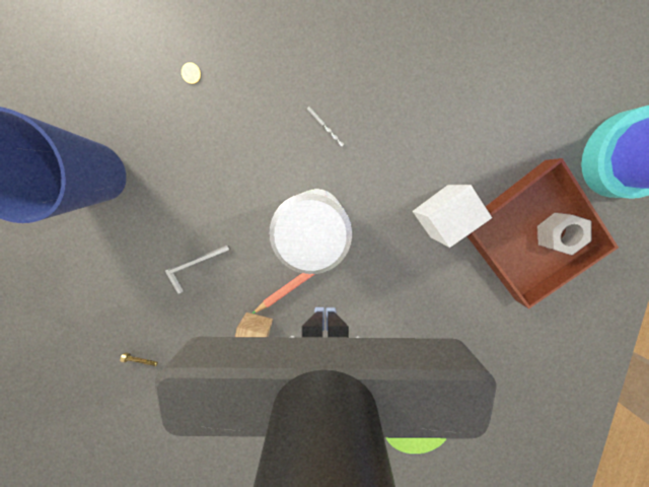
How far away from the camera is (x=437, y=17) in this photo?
245 mm

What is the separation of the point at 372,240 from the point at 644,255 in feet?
1.055

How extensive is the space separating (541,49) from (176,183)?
40.1cm

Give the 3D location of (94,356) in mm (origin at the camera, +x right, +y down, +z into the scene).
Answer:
(-304, 149, 334)

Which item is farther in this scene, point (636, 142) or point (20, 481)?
point (20, 481)

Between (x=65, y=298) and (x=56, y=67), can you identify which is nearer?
(x=56, y=67)

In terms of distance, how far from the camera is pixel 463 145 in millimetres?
272

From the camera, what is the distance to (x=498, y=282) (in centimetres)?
30.7

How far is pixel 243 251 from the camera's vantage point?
300mm

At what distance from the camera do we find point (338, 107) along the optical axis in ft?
0.865

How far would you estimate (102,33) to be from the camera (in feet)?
0.820

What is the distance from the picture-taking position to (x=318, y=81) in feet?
0.848

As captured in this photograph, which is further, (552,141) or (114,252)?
(114,252)

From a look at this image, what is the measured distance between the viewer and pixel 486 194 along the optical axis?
283 millimetres

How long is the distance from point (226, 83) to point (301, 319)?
27.6 centimetres

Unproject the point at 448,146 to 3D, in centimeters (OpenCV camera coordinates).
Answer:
(13.4, -10.4, 27.2)

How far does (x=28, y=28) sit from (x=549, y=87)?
0.524 meters

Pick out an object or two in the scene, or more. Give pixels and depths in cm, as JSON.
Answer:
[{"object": "pencil", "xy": [284, 291], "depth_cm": 30.2}, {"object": "cube", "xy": [254, 326], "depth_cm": 29.5}, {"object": "can", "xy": [310, 232], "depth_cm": 15.8}, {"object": "tray", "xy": [522, 234], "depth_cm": 29.0}, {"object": "block", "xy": [452, 214], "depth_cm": 24.3}, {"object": "hex key", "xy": [193, 263], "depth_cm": 29.7}]
